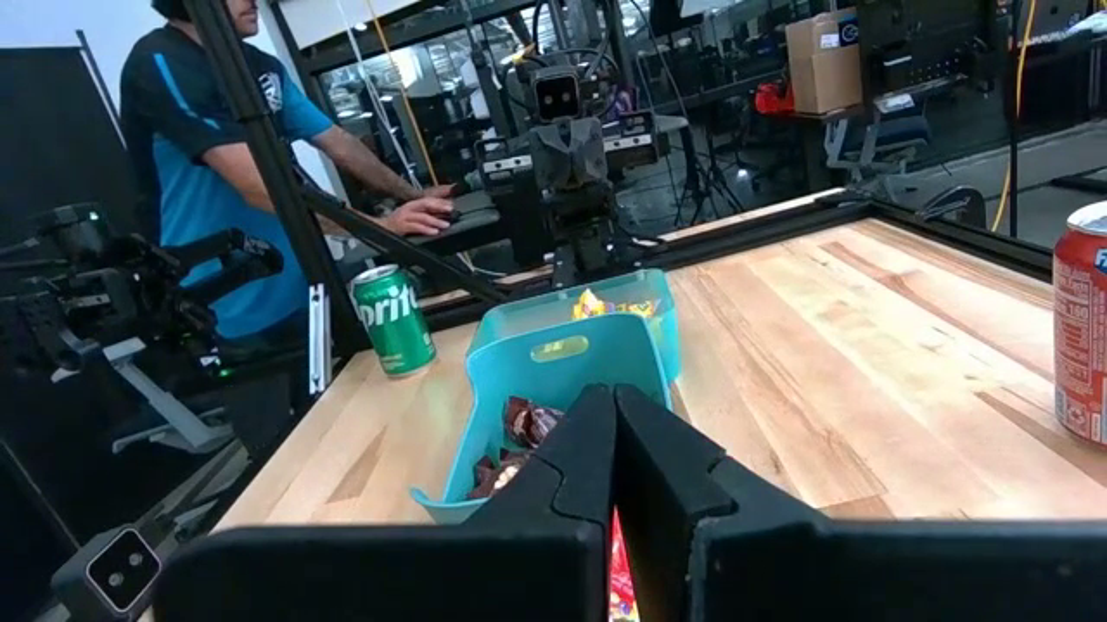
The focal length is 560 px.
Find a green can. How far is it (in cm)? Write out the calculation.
Pixel: (383, 292)
Opposite edges: (372, 268), (413, 370)
Size in the image = sqrt((413 - 372)^2 + (370 - 268)^2) = 110 px
Actual size: about 12.6 cm
Depth = focal length * actual size / size in the image = 560 * 12.6 / 110 = 64.1 cm
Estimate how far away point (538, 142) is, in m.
0.549
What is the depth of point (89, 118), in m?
2.052
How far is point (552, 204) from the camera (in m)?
0.718
